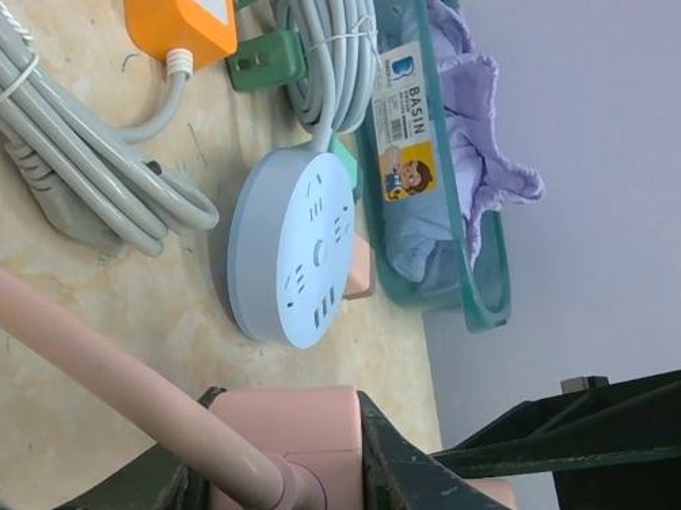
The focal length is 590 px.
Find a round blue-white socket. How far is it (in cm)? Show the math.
Location: (295, 216)
Edge pixels: (279, 342), (303, 150)
Size in pixels = sqrt((303 - 279)^2 + (342 - 150)^2) = 193 px
Real size: about 10.0 cm
Depth = focal length * real size / size in pixels = 590 * 10.0 / 193 = 30.6 cm
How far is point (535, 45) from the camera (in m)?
0.656
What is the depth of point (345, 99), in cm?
35.5
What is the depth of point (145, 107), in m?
0.281
